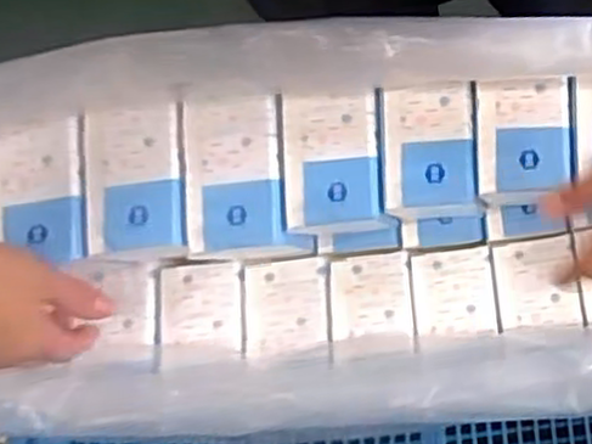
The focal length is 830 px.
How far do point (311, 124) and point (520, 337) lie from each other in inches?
8.76

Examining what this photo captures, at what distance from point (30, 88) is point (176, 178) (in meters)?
0.105

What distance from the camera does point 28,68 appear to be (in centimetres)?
59.0

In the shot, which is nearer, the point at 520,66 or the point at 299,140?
the point at 520,66

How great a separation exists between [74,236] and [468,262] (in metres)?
0.271

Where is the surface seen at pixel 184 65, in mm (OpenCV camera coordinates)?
(-67, -102, 573)

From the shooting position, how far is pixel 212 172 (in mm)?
612

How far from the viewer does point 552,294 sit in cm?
61.6

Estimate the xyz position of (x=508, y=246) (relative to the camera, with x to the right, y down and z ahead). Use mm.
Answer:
(162, 20, 630)

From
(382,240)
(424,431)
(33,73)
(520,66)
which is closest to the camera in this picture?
(520,66)

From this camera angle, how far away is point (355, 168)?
58.2 centimetres

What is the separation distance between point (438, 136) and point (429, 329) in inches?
6.22

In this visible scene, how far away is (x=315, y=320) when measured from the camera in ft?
2.205

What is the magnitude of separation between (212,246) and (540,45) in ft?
0.849

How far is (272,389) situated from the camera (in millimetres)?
671

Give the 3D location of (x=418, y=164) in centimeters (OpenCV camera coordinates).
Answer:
(8.4, -3.8, 57.0)

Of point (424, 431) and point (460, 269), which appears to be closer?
point (460, 269)

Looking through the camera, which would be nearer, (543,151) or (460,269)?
(543,151)

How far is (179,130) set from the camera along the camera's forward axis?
2.038 ft

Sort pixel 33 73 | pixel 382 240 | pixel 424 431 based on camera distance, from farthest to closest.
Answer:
pixel 424 431 → pixel 382 240 → pixel 33 73

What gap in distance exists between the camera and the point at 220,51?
0.563 metres

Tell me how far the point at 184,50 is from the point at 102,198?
4.89 inches

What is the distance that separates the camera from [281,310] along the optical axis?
68.0 cm
